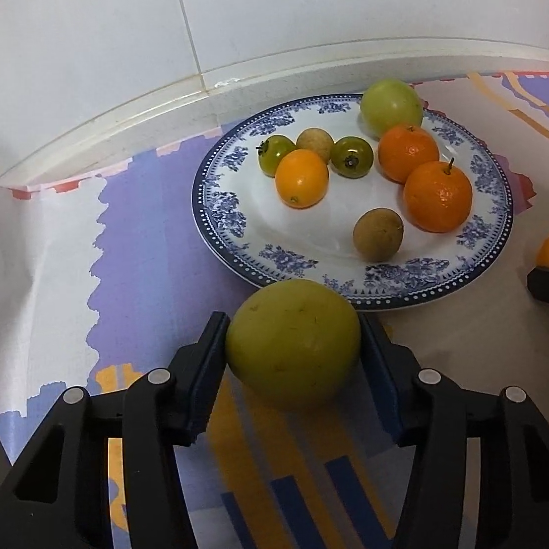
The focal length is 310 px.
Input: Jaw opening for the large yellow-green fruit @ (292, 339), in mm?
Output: 41 mm
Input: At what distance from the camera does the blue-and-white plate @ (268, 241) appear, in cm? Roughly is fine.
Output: 16 cm
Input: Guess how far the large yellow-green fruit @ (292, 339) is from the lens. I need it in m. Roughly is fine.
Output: 0.09 m
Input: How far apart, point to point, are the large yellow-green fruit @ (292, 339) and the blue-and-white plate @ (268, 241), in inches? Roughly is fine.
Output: 3 in
